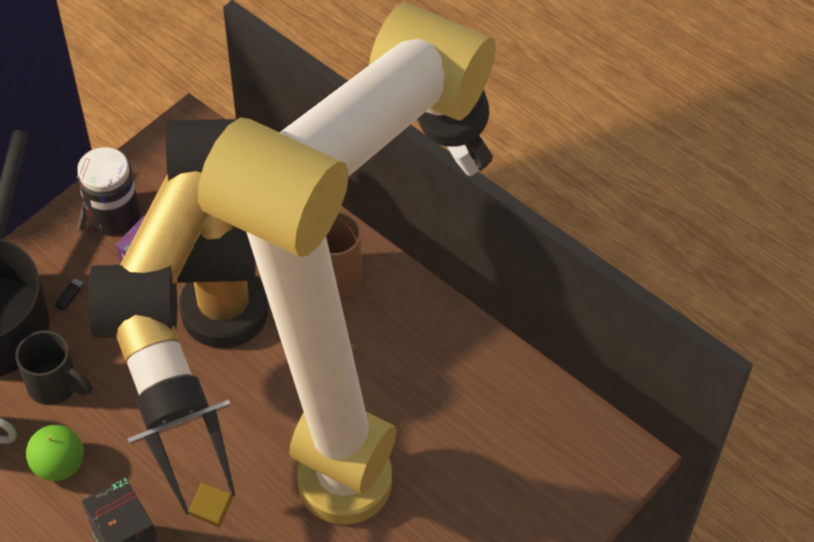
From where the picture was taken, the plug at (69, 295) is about 2.28 m away.
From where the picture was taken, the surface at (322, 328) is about 1.66 m away.
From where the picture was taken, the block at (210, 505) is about 1.97 m away.
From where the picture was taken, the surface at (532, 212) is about 2.25 m away.
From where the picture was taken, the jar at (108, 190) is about 2.26 m away.
